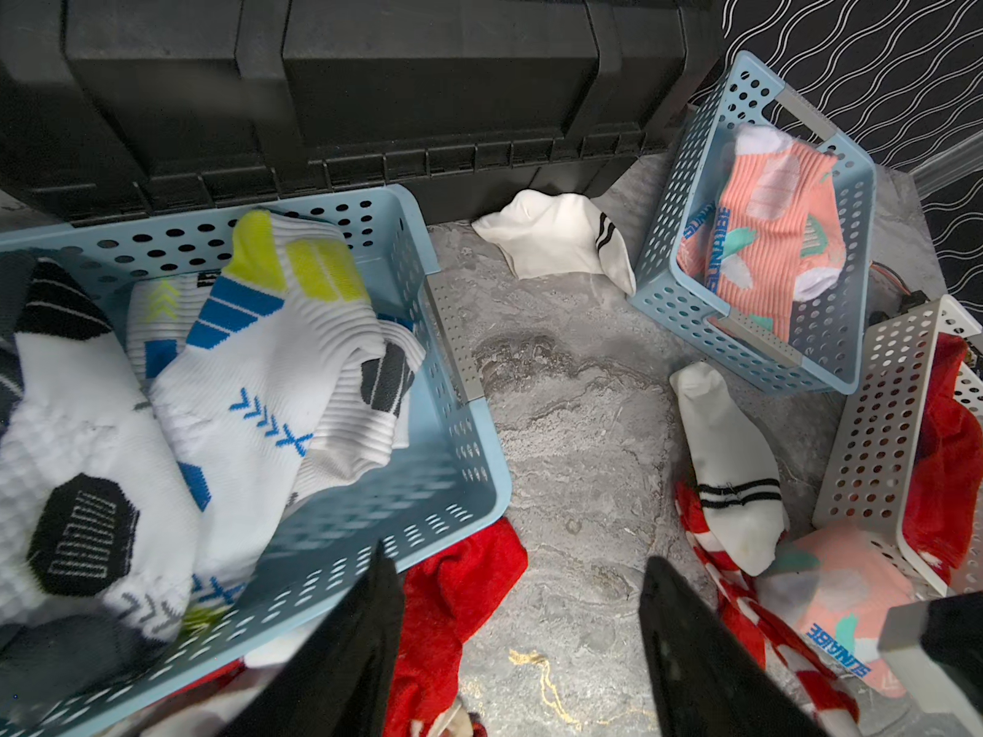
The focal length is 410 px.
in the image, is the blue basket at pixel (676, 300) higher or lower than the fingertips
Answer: Higher
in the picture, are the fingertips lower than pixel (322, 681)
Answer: No
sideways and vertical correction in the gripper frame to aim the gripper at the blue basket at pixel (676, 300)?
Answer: Right 5.3 inches; down 1.6 inches
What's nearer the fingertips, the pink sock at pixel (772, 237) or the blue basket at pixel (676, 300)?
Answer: The blue basket
